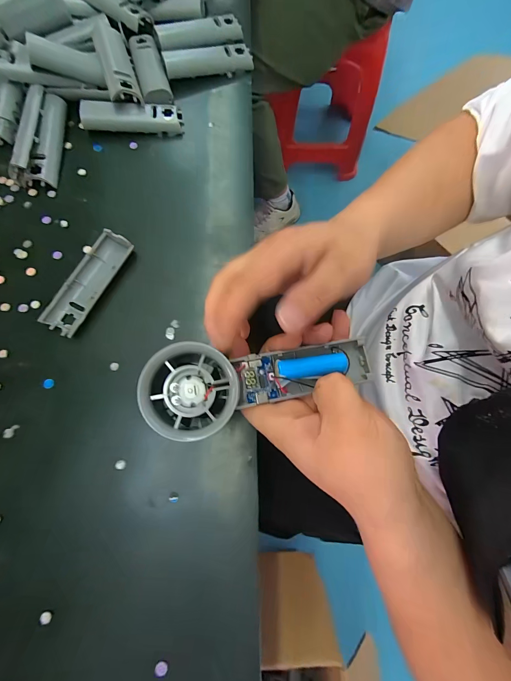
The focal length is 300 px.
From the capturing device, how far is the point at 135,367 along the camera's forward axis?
273 mm

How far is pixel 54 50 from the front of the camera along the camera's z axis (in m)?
0.299

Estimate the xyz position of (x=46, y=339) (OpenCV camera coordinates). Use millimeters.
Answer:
(-189, -1, 272)

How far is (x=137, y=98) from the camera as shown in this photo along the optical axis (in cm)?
32.2

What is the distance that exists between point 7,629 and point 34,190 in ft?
1.265

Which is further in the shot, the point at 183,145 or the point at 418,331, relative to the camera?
the point at 183,145

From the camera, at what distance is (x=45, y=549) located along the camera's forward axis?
0.236 metres

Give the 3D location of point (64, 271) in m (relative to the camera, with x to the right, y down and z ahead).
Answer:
(-0.189, -0.068, 0.296)

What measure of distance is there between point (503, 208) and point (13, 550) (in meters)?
0.528

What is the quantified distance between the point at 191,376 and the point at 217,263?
0.500ft

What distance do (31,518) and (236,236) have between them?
30.6 cm

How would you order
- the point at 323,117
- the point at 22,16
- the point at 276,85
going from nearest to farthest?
the point at 22,16, the point at 276,85, the point at 323,117

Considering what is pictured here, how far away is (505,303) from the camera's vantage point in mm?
206

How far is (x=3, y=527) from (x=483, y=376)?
41.0 centimetres

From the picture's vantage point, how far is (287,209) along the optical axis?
44.43 inches

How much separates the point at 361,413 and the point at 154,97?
393 mm

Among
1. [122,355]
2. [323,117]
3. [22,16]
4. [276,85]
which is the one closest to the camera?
[122,355]

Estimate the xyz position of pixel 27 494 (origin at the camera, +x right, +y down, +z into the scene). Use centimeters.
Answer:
(-18.7, 12.7, 24.6)

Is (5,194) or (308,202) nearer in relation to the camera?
(5,194)

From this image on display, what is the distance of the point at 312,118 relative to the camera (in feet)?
4.590

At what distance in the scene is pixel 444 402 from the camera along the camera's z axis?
0.854 ft

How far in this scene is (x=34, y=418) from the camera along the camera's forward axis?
0.259 metres
